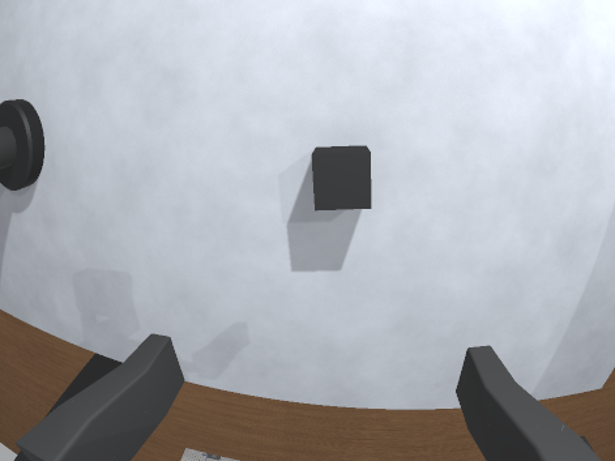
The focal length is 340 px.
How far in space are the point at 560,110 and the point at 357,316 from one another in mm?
242

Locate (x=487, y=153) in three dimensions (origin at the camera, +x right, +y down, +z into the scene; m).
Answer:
(0.133, -0.056, 0.220)

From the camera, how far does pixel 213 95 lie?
0.740 feet

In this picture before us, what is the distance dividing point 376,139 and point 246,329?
198mm

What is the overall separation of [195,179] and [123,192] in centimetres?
7.3

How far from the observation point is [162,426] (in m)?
1.734

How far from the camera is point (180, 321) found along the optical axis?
301 mm

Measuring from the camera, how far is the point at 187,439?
5.753ft

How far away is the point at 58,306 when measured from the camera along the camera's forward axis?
0.321 meters

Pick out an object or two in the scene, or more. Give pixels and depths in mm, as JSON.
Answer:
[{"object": "cube", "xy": [341, 178], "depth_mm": 203}]

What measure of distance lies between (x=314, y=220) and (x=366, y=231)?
0.040 meters

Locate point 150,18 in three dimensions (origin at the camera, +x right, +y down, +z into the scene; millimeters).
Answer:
(-127, -159, 207)

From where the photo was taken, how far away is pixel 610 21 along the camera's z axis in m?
0.162

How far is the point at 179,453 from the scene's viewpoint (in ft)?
6.056

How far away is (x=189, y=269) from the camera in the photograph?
0.278 meters
